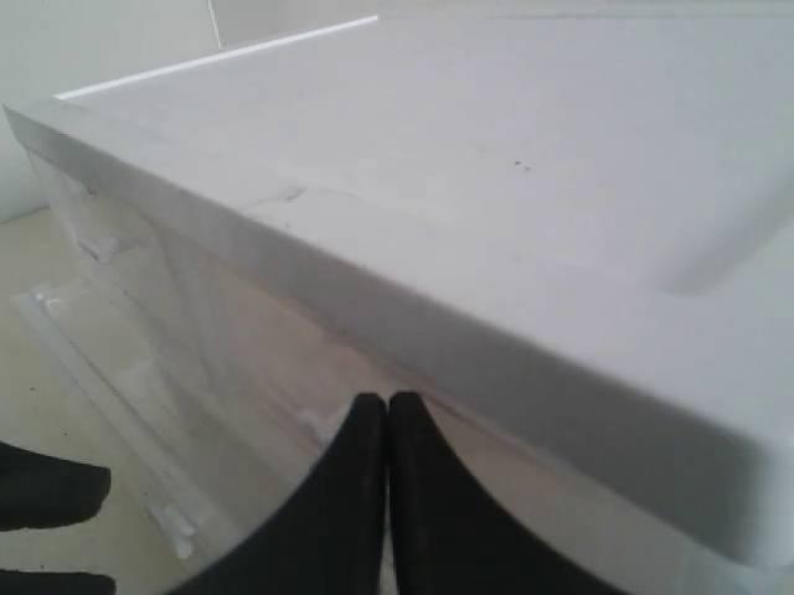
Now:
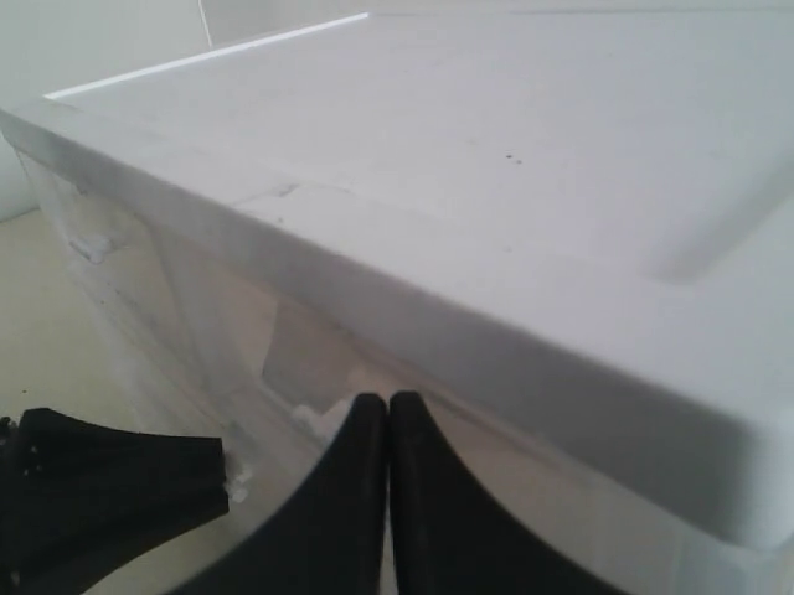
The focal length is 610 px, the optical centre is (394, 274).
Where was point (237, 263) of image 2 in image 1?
[249, 265]
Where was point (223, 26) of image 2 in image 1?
[232, 27]
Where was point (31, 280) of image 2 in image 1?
[38, 278]
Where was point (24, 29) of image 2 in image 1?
[34, 28]
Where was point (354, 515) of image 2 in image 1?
on the gripper
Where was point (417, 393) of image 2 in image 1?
on the gripper
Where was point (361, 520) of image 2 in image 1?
on the gripper
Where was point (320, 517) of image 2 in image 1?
on the gripper
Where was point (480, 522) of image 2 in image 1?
on the gripper
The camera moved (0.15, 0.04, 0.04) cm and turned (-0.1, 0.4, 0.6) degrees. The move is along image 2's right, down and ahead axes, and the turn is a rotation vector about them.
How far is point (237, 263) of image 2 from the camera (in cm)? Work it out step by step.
Same point in image 1: (249, 265)
Lens distortion: small
Corrected for the turn = (249, 265) rotated by (0.1, -0.4, -0.6) degrees = (244, 265)
Disparity in x = 244 − 237 = 7 px, too small to triangulate
Estimated depth ≈ 13.6 cm
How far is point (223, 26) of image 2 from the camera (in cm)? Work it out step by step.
Same point in image 1: (232, 27)
Lens distortion: small
Corrected for the turn = (232, 27) rotated by (0.1, -0.4, -0.6) degrees = (225, 27)
Disparity in x = 225 − 223 = 2 px, too small to triangulate
Estimated depth ≈ 85.8 cm
